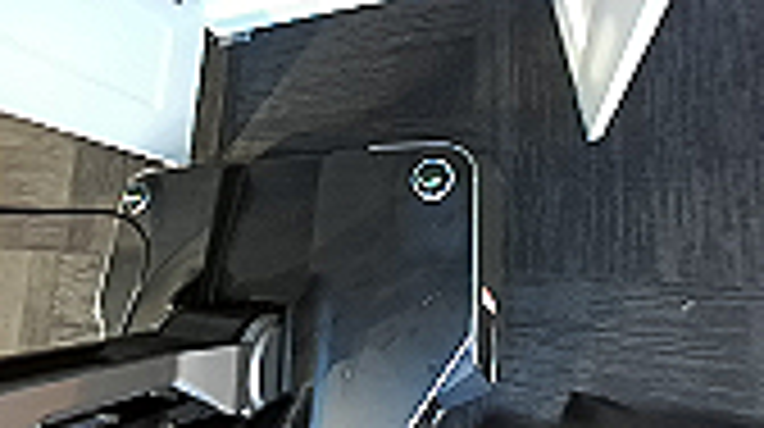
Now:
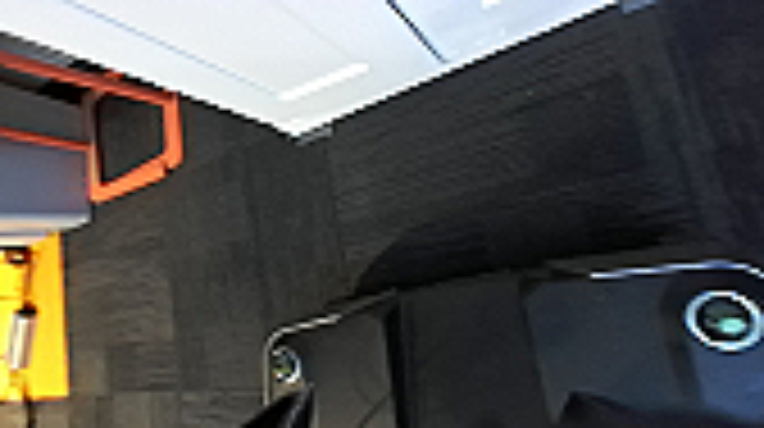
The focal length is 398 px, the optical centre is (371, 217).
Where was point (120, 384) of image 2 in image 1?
[6, 241]
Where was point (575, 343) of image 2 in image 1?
[342, 192]
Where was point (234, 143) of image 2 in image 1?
hidden
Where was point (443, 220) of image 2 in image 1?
[317, 131]
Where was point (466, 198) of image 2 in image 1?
[339, 115]
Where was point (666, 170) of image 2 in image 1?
[484, 118]
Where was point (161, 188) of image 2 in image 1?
hidden
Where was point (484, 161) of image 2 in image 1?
[360, 88]
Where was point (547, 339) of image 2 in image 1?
[326, 188]
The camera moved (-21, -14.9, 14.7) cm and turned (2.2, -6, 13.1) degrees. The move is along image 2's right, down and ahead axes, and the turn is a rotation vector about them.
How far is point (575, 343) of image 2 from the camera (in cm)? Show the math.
Same point in image 1: (342, 192)
Lens distortion: small
Without the rotation = (342, 192) rotated by (-2.2, 6, -13.1) degrees = (380, 210)
Disparity in x = 380 − 575 = -195 px
Pixels from centre = 380 − 371 = 9 px
Depth = (focal length × move right − pixels from centre × move ahead) ÷ disparity = (398 × (-21) − 9 × 14.7) ÷ (-195) = (-8358 − 132.3) ÷ (-195) = -8490.3 ÷ (-195) = 43.5 cm
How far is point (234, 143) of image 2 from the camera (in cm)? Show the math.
Same point in image 1: hidden, so can't triangulate
Estimated depth ≈ 110.5 cm
